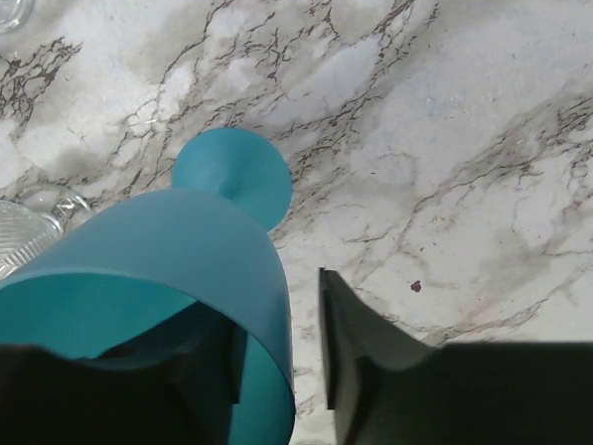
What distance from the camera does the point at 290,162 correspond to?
0.24m

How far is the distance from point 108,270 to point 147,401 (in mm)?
30

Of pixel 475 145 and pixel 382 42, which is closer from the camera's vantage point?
pixel 382 42

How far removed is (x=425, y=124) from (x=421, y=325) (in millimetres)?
150

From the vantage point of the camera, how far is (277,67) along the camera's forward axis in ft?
0.71

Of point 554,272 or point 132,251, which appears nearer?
point 132,251

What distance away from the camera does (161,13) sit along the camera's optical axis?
208 millimetres

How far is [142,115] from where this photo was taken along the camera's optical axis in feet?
0.75

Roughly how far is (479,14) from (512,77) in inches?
1.58

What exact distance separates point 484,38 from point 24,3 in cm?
24.5

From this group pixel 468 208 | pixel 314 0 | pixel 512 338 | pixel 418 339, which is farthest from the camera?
pixel 512 338

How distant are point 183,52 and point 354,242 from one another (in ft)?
0.51

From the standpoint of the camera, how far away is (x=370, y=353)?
6.9 centimetres

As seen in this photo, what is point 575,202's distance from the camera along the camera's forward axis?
24.8 cm

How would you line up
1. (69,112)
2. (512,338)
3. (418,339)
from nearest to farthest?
(418,339)
(69,112)
(512,338)

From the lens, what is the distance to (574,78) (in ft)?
0.71

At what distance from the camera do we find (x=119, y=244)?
0.300ft

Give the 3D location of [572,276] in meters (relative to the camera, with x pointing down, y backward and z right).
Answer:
(0.039, -0.272, 0.197)

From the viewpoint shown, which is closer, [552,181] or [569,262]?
[552,181]

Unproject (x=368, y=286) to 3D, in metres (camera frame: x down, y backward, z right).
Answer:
(0.046, -0.277, 0.051)

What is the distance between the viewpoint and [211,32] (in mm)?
211

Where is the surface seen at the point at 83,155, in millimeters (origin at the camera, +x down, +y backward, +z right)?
(-41, -240, -131)

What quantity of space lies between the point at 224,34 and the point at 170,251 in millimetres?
160
